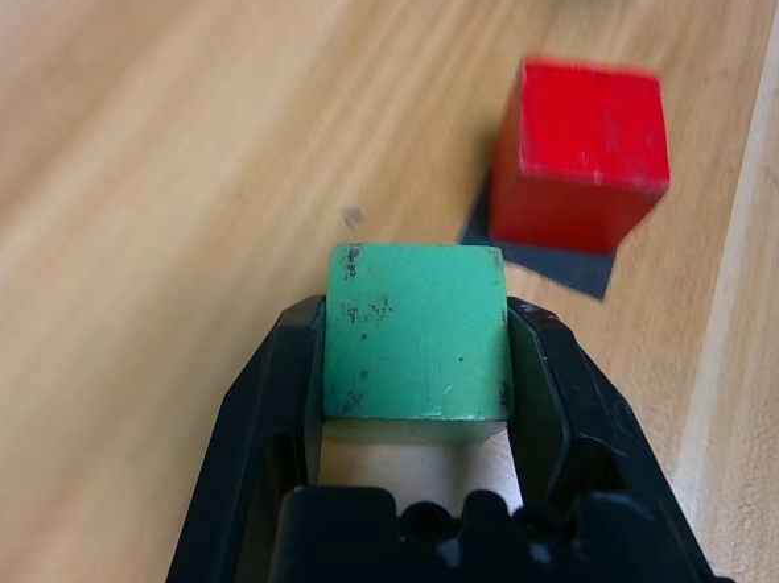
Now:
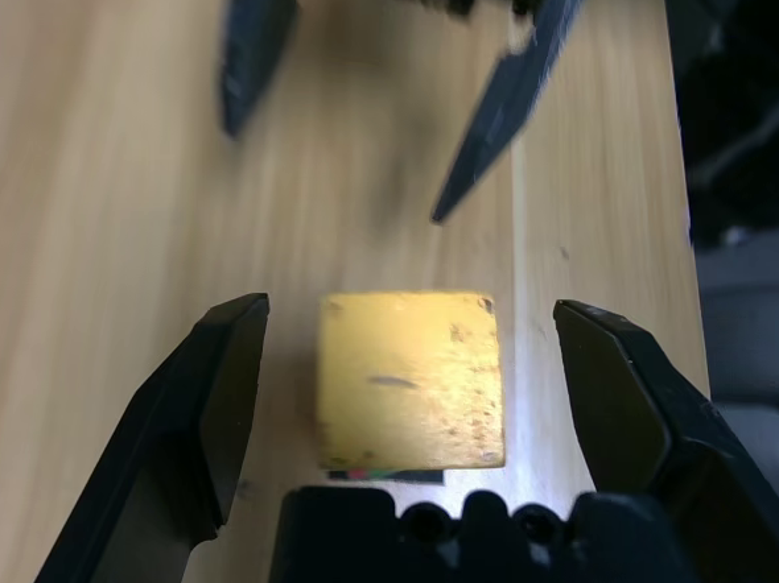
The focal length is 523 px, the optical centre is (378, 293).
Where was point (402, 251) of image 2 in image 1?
[611, 49]
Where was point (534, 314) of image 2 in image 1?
[766, 152]
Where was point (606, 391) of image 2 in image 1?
on the gripper
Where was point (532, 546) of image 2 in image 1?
on the gripper
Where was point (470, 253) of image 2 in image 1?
[696, 72]
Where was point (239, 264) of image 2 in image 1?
[423, 15]
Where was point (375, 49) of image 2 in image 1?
out of view
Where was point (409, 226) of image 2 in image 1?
[627, 30]
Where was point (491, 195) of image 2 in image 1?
[739, 26]
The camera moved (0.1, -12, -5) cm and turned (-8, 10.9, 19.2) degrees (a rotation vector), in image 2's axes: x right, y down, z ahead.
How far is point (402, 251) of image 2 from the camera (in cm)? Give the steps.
Match in image 1: (611, 49)
Lens distortion: small
Corrected for the turn = (611, 49) rotated by (8, -10.9, -19.2) degrees = (410, -81)
Shift in y = -81 - 251 = -332 px
Pixels from centre = -81 - 293 = -374 px
Depth = (focal length * move down - pixels from centre * move ahead) / shift = (523 * (-12) - (-374) * (-5)) / (-332) = (-6276 - 1870) / (-332) = -8146 / (-332) = 24.5 cm
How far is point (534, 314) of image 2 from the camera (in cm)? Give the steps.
Match in image 1: (766, 152)
Lens distortion: small
Corrected for the turn = (766, 152) rotated by (8, -10.9, -19.2) degrees = (575, -10)
Shift in y = -10 - 314 = -324 px
Pixels from centre = -10 - 293 = -303 px
Depth = (focal length * move down - pixels from centre * move ahead) / shift = (523 * (-12) - (-303) * (-5)) / (-324) = (-6276 - 1515) / (-324) = -7791 / (-324) = 24.0 cm
